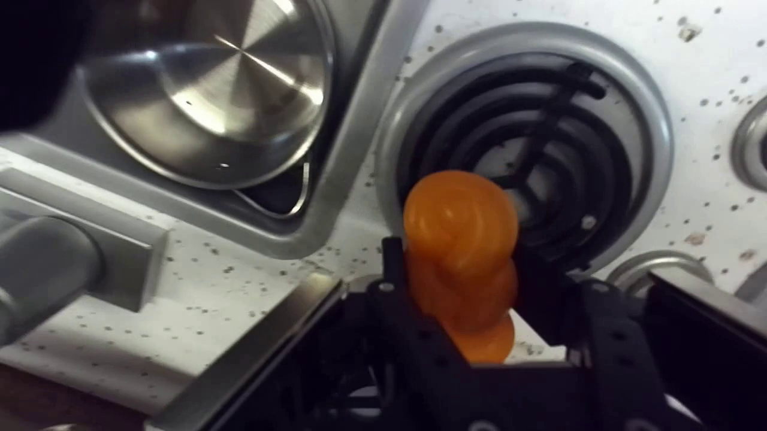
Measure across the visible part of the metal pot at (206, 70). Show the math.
True span ≈ 12.1 cm
Edge pixels: (85, 94), (328, 94)
Span in pixels = 328 - 85 = 243 px
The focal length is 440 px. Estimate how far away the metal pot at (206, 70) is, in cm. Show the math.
Distance = focal length × true span / span in pixels = 440 × 12.1 / 243 = 21.9 cm
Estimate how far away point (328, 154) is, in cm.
22.0
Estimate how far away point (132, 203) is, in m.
0.244
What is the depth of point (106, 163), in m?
0.231
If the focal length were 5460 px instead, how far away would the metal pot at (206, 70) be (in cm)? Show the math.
Distance = focal length × true span / span in pixels = 5460 × 12.1 / 243 = 271.9 cm
